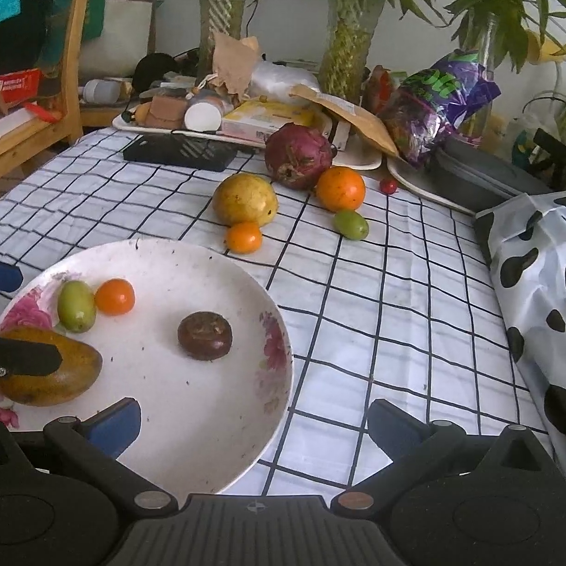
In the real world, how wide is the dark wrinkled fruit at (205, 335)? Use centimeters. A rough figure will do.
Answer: Around 4 centimeters
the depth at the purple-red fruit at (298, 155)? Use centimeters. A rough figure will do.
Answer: Around 34 centimeters
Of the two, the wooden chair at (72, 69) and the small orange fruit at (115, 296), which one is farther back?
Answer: The wooden chair
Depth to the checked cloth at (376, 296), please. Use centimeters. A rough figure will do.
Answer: Around 28 centimeters
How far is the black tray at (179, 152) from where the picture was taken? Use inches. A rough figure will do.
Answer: Around 16 inches
